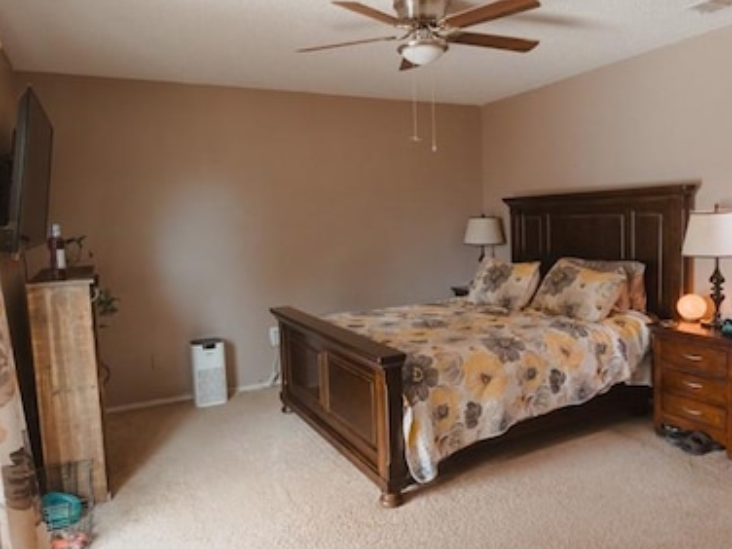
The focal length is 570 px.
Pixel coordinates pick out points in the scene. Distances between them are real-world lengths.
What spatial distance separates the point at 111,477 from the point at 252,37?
2.64m

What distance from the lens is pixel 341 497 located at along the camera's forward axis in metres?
2.92

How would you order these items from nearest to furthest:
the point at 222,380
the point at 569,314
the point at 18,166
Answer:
the point at 18,166 → the point at 569,314 → the point at 222,380

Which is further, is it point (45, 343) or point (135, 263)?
point (135, 263)

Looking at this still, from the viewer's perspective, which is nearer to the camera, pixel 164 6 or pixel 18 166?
pixel 18 166

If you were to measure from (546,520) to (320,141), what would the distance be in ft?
11.6

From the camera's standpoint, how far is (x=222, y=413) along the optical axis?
431 cm

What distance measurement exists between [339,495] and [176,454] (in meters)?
1.20

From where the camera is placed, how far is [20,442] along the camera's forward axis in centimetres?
129

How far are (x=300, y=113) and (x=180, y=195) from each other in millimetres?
1231

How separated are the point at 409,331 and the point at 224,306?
1.86m

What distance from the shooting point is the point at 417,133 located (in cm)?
545

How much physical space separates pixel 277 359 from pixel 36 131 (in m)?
2.83

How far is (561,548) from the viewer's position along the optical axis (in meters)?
2.38

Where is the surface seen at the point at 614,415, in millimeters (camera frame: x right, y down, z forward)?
(1673, 950, 3821)

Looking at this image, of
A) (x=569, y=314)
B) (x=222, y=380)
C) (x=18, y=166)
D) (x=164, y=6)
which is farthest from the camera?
(x=222, y=380)

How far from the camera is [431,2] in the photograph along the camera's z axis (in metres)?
2.76

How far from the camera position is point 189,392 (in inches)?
186

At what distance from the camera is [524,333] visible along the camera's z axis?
11.2 ft

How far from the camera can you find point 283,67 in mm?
4115

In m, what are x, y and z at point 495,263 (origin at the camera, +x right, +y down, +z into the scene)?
(1.07, -0.09, 4.72)

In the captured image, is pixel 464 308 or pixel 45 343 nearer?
pixel 45 343

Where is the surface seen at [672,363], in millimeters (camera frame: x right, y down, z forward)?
(1855, 535, 3419)
